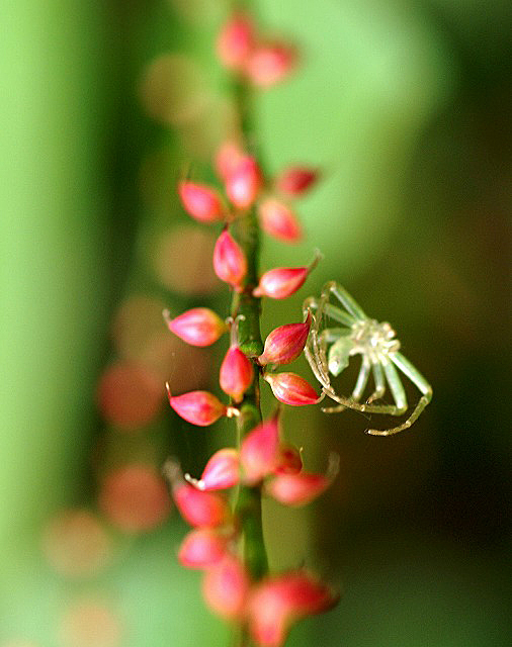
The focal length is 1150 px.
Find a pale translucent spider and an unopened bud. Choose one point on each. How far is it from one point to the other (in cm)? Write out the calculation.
Pale translucent spider: pixel (370, 352), depth ~ 7.5 cm
Unopened bud: pixel (260, 451), depth ~ 5.9 cm
Offset across the image ~ 0.9 cm
Depth offset = 7.5 - 5.9 = 1.6 cm
Total distance = sqrt(offset across the image**2 + depth offset**2) = sqrt(0.9**2 + 1.6**2) = 1.8 cm
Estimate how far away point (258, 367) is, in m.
0.068
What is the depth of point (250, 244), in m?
0.080
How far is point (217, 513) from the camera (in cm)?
6.4
